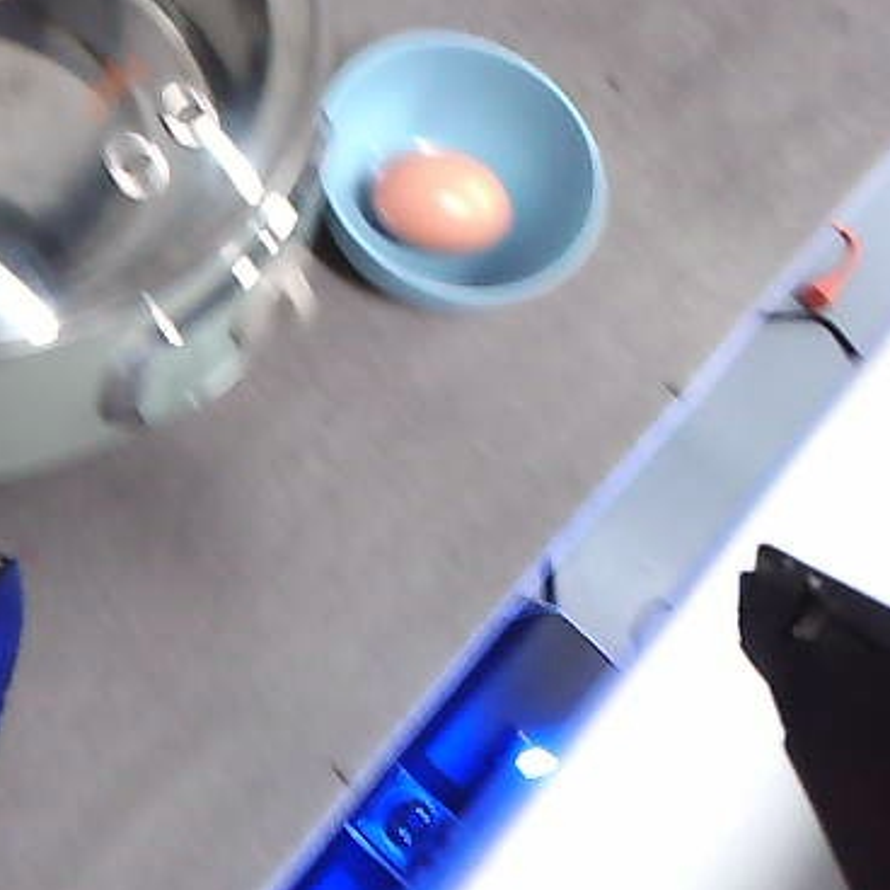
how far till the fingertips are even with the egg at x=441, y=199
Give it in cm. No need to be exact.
33
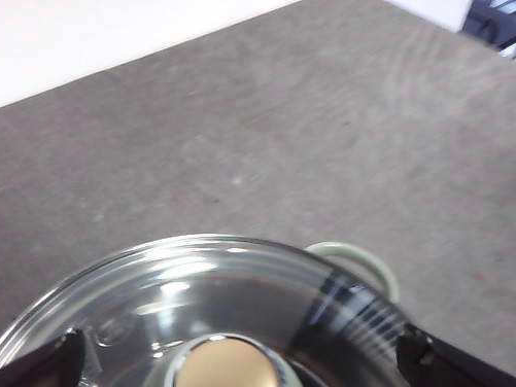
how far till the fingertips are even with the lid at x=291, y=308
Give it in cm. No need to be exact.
14
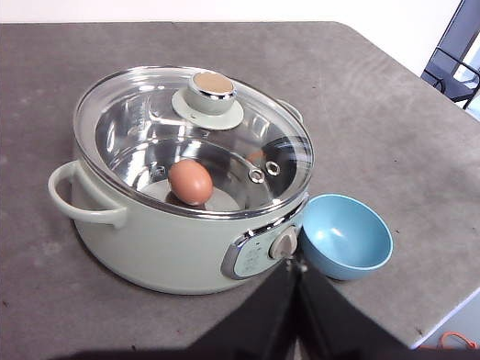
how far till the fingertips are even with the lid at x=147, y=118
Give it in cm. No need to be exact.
35
